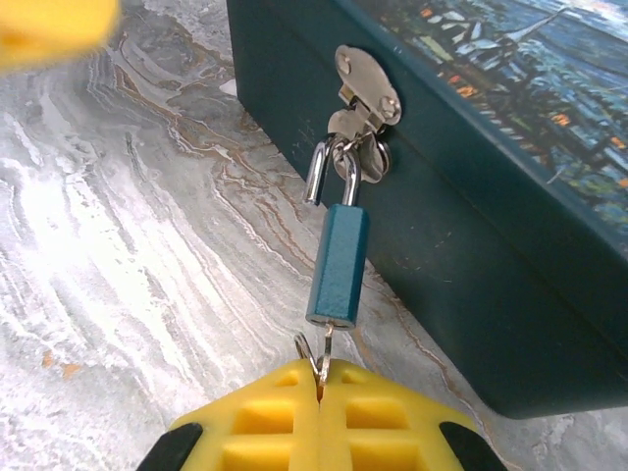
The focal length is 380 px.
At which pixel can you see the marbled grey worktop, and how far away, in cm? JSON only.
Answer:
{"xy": [147, 245], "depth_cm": 13.1}

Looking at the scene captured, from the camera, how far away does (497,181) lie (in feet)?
0.221

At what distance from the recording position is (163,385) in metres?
0.110

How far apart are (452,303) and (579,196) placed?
4.9 centimetres

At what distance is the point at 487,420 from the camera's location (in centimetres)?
11.3

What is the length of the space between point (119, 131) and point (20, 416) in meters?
0.105

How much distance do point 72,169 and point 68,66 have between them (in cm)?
6.1

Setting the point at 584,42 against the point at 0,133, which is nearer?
the point at 584,42

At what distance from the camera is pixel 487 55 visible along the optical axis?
0.247 ft

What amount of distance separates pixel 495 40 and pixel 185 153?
0.115 m

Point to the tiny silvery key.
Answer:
(325, 342)

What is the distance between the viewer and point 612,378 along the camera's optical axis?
6.8 cm

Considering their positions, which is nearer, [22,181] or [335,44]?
[335,44]

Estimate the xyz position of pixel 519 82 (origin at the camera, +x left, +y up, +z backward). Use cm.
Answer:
(-3.9, 2.9, -7.2)

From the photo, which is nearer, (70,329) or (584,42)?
(584,42)

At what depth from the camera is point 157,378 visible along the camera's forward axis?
0.364 feet

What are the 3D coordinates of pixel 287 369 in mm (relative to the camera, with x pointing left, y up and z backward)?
(6, -30, -85)

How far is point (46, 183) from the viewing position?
0.140m

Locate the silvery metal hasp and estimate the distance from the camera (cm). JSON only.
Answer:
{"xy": [365, 83], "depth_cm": 8.4}

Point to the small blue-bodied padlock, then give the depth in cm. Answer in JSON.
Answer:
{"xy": [339, 265], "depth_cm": 8.0}

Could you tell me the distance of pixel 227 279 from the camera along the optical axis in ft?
0.418

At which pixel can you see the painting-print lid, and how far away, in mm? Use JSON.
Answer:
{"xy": [471, 196], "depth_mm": 75}
